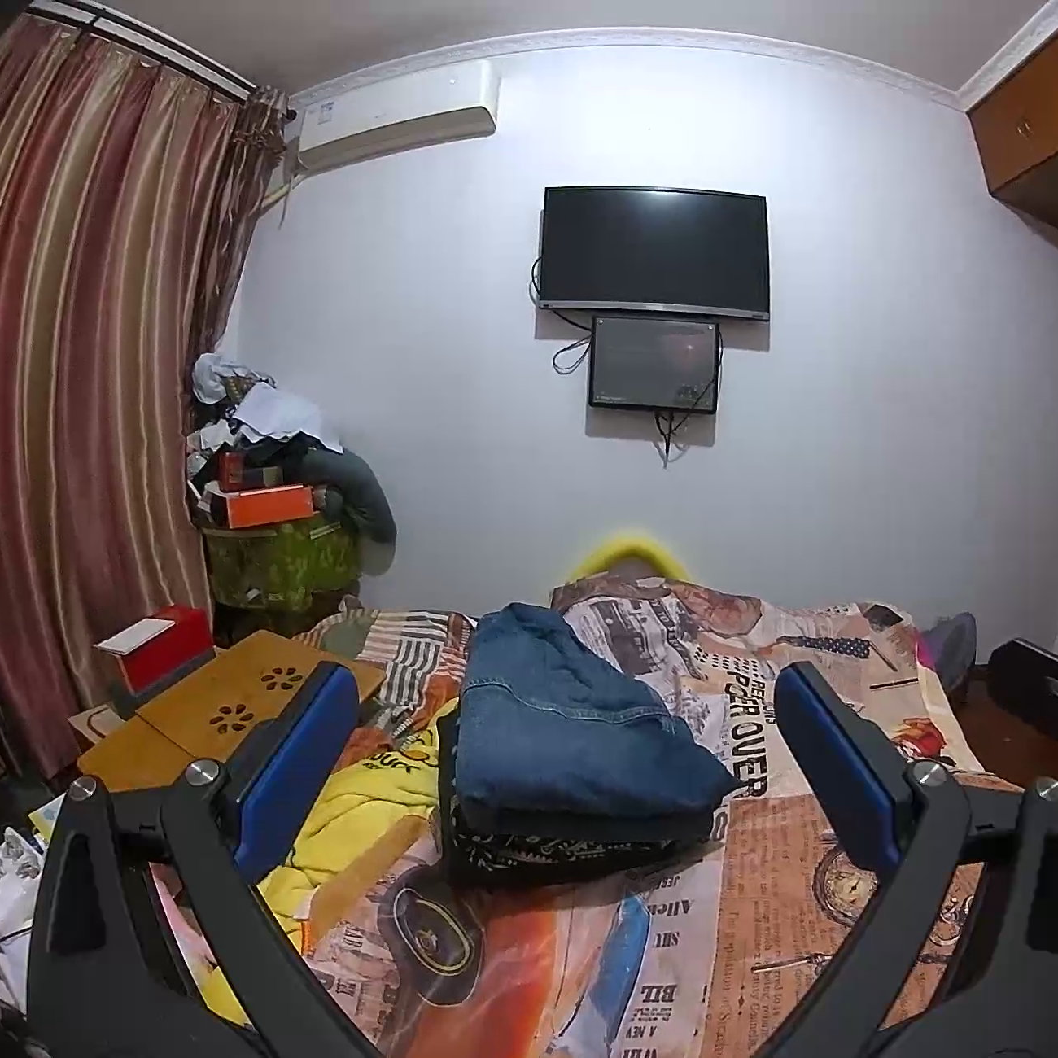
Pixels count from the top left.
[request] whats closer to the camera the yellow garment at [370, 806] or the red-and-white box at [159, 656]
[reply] The yellow garment.
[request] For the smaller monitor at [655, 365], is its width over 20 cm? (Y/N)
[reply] Y.
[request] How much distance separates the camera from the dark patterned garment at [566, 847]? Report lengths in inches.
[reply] 15 in.
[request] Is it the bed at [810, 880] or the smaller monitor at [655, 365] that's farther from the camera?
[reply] The smaller monitor.
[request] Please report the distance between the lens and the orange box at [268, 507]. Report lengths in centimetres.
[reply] 127 cm.
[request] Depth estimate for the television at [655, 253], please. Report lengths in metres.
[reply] 1.37 m.
